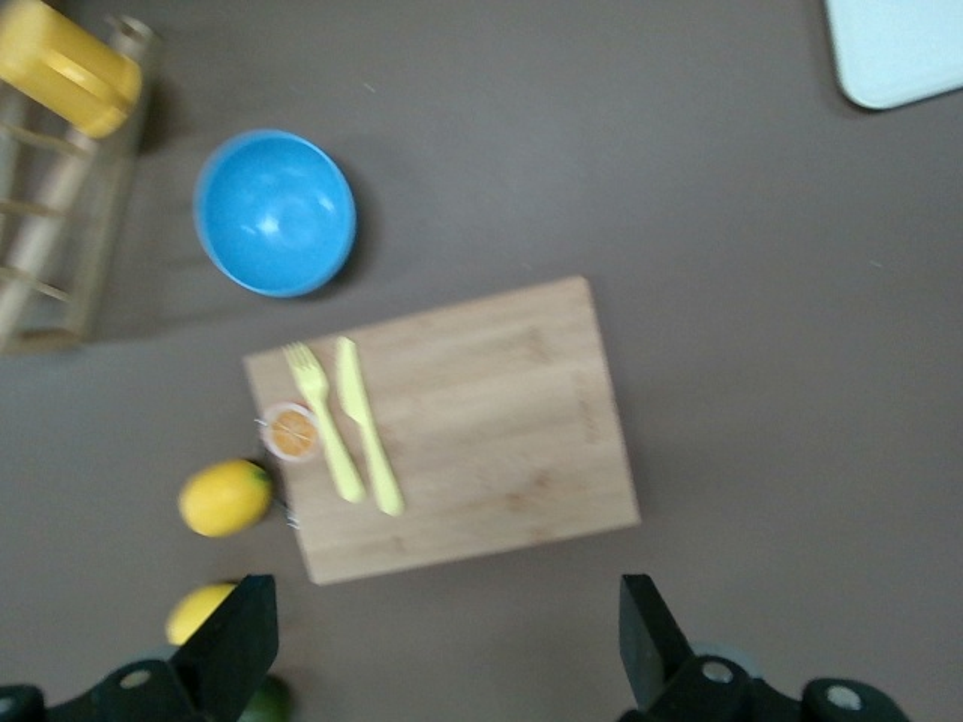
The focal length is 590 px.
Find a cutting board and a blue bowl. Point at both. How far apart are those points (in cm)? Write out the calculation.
Cutting board: at (489, 390), depth ≈ 54.4 cm
Blue bowl: at (273, 199), depth ≈ 53.1 cm
Gap in the image plane ≈ 26.4 cm
Depth gap = 54.4 − 53.1 = 1.3 cm
Total distance = √(gap in the image plane² + depth gap²) = √(26.4² + 1.3²) = 26.4 cm
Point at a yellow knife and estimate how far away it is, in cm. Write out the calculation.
Pixel: (352, 394)
Edge pixels: (338, 341), (391, 515)
Apparent size = √((391 − 338)² + (515 − 341)²) = 182 px
True size ≈ 17.5 cm
Depth = focal length × true size ÷ apparent size = 590 × 17.5 ÷ 182 = 56.7 cm
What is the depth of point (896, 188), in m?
0.502
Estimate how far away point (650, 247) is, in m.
0.525
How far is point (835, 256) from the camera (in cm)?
51.3
